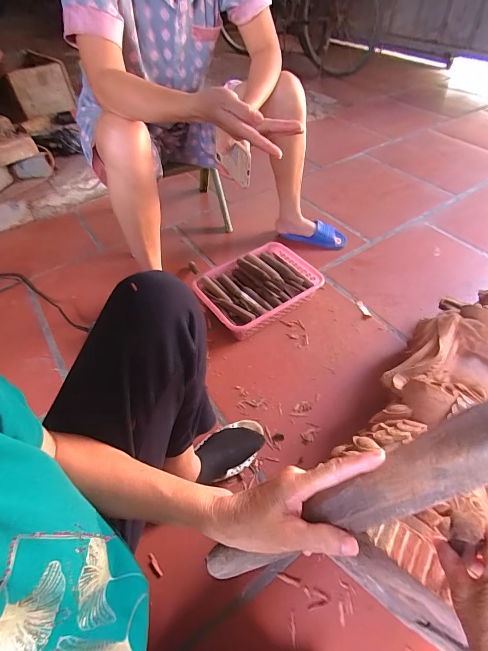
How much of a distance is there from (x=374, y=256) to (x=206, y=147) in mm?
627

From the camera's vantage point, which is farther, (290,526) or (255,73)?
(255,73)

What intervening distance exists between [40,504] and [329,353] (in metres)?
0.702

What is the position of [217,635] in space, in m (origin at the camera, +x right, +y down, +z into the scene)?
(-0.040, 0.474, 0.525)

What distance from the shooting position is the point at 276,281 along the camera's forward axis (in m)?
0.912

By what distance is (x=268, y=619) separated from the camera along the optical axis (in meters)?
0.531

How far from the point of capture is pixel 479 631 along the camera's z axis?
26.1 cm

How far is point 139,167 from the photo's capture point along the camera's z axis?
0.623 metres

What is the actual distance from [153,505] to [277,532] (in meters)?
0.128

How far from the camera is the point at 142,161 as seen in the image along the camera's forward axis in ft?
2.046

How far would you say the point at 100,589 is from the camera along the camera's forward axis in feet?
0.940

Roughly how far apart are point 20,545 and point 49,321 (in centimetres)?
83.4

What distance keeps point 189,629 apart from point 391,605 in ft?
1.023

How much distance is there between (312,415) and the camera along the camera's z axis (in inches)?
29.56

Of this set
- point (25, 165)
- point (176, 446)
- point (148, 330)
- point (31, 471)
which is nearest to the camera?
point (31, 471)

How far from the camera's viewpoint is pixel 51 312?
95.8cm

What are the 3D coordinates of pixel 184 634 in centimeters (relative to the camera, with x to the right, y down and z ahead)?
(-9.1, 47.4, 52.7)

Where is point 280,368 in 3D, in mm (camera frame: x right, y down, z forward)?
(92, 104, 820)

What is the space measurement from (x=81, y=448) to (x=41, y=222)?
1.183m

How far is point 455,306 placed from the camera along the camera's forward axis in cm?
84.0

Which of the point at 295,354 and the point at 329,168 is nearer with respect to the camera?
the point at 295,354

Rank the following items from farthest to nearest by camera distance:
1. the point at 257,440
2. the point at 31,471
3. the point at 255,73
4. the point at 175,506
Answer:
the point at 255,73, the point at 257,440, the point at 175,506, the point at 31,471

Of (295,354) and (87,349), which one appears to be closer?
(87,349)
